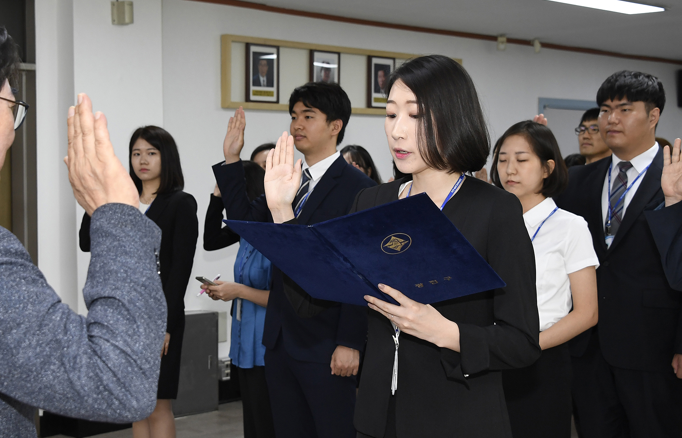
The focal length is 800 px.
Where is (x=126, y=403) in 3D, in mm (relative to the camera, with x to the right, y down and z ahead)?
(-269, 231, 986)

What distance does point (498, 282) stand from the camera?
1.51m

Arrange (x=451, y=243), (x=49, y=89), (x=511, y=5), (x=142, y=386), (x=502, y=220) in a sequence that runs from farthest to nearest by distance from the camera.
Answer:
(x=511, y=5) → (x=49, y=89) → (x=502, y=220) → (x=451, y=243) → (x=142, y=386)

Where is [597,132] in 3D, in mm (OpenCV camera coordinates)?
(1706, -576, 5418)

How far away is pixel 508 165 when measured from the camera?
2.82 meters

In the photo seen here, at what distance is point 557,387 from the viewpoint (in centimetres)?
270

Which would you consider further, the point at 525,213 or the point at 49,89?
the point at 49,89

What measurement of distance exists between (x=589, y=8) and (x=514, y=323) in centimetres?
526

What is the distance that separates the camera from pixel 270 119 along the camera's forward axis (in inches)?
250

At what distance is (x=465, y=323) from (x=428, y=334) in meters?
0.13

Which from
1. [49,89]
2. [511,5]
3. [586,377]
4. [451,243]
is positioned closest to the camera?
[451,243]

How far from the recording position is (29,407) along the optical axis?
1.11m

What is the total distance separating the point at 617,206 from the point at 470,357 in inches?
71.0

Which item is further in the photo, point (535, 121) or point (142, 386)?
point (535, 121)

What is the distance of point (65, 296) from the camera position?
5.09m

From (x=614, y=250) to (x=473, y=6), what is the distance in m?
3.67

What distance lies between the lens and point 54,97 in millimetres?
5066

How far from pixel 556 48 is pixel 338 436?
673 centimetres

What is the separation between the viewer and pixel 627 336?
3036 mm

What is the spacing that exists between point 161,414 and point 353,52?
4.21 m

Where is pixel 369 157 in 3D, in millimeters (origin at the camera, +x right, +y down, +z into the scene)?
(168, -363, 4739)

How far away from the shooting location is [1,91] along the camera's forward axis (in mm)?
1125

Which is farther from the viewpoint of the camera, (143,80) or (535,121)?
(143,80)
